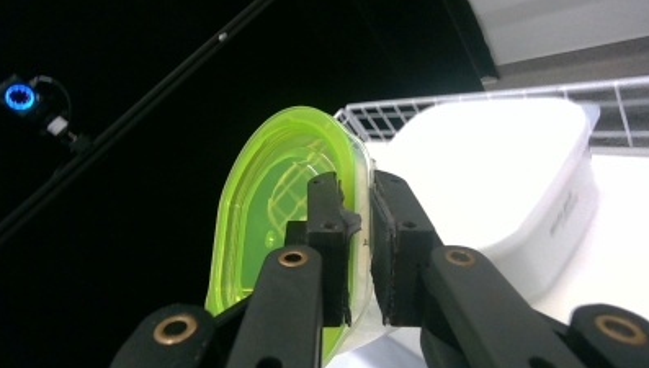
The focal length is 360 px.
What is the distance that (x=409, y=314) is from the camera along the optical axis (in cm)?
8.1

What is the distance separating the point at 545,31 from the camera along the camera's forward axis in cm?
152.7

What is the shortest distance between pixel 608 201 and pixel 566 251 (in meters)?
0.047

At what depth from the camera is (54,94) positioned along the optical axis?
3.038 feet

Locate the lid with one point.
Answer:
(280,223)

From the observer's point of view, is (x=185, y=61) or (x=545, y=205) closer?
(x=545, y=205)

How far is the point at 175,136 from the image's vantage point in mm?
1093

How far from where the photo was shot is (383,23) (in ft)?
4.528

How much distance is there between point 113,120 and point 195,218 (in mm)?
379

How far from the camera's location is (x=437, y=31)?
1448mm

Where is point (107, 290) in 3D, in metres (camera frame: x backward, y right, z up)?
(-1.057, -0.654, -0.320)

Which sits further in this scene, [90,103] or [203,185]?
[203,185]

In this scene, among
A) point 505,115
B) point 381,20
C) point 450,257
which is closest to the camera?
point 450,257

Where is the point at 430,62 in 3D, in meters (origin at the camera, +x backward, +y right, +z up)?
(-1.498, 0.450, 0.512)

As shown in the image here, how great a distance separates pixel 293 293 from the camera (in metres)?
0.063

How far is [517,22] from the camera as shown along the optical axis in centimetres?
156.3

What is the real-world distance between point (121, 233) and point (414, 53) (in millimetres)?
1265

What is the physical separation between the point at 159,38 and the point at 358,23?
0.723 meters
